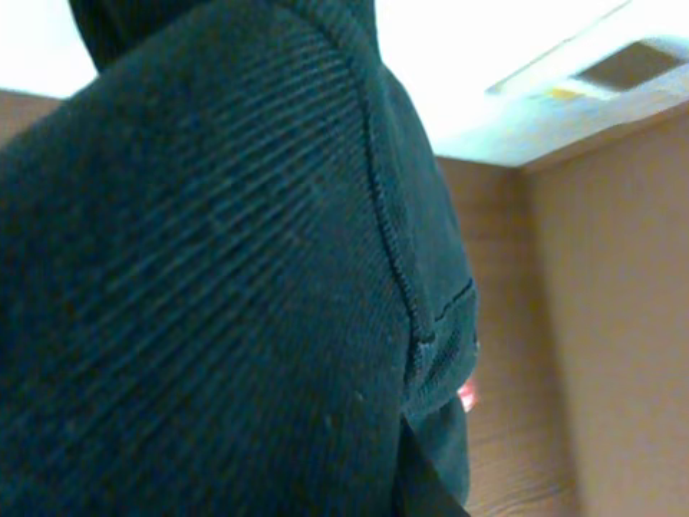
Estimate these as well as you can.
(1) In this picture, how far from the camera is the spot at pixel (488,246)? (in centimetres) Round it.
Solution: 60cm.
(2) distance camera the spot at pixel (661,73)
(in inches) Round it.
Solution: 17in.
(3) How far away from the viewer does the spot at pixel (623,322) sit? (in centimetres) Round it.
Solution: 59cm.
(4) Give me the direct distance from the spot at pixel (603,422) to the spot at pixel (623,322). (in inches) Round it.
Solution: 5in.
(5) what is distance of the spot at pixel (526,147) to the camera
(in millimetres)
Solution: 587mm.
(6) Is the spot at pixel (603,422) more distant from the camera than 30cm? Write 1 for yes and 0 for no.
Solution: 1
